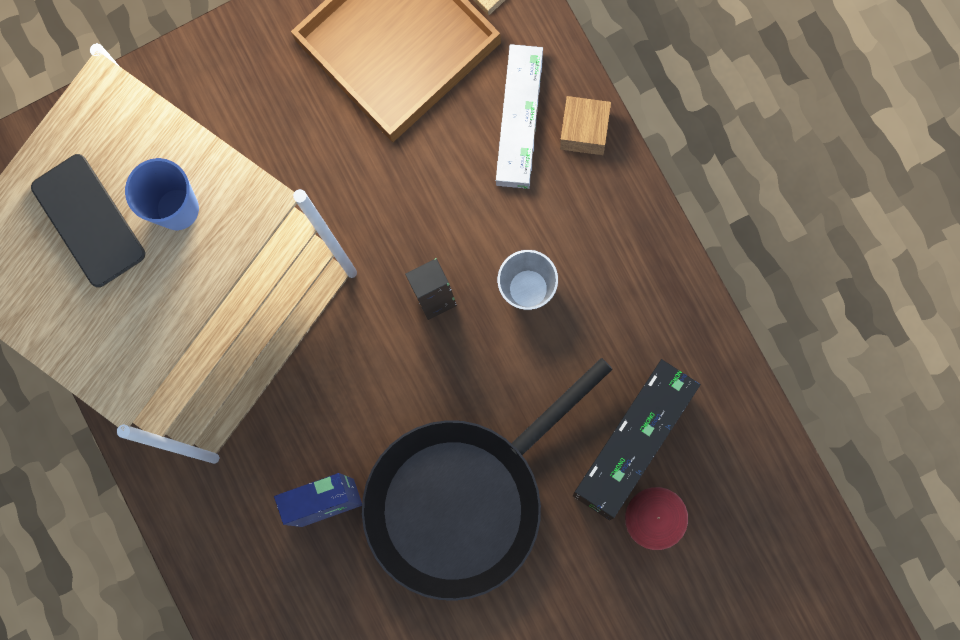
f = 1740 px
Q1. distance the surface at (433, 268) and the cup at (527, 279)
[a] 0.23m
[b] 0.34m
A1. a

Q2. distance the surface at (687, 252) and the tray at (396, 52)
[a] 0.50m
[b] 0.82m
A2. a

Q3. distance the cube at (585, 125) and the box at (636, 440)
[a] 0.45m
[b] 0.90m
A3. a

Q4. distance the surface at (382, 6) and the surface at (425, 306)
[a] 0.67m
[b] 0.97m
[c] 0.32m
[d] 0.47m
A4. d

Q5. distance the surface at (597, 40) and the surface at (519, 550)
[a] 0.83m
[b] 1.24m
A5. b

Q6. the depth at the cube at (585, 125)?
[a] 5.12m
[b] 2.38m
A6. b

